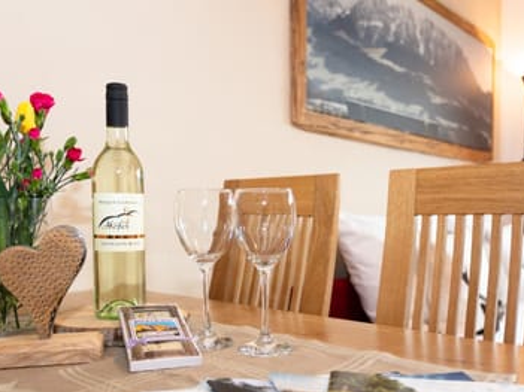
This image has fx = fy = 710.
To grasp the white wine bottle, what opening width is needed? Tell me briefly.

It's about 0.069 metres across.

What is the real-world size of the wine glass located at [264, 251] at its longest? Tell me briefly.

Around 0.199 metres, longest side.

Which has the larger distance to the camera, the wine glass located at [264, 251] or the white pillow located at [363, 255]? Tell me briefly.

The white pillow is the more distant one.

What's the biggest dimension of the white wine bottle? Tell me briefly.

0.337 metres.

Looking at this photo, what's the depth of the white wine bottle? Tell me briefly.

Depth: 0.966 metres.

